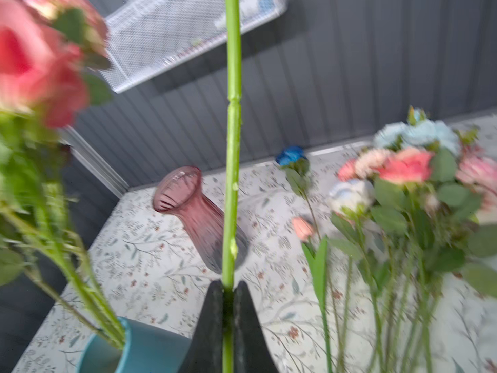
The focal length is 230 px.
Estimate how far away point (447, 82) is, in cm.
47.4
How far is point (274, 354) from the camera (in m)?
0.353
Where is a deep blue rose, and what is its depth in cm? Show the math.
Position in the image: (291, 156)
Endpoints: (276, 159), (303, 151)
Apparent size = √((303 - 276)² + (159 - 151)²) = 28 px
True size ≈ 7.1 cm
Distance from the camera = focal length · true size / apparent size = 230 · 7.1 / 28 = 58.3 cm
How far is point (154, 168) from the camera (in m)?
0.870
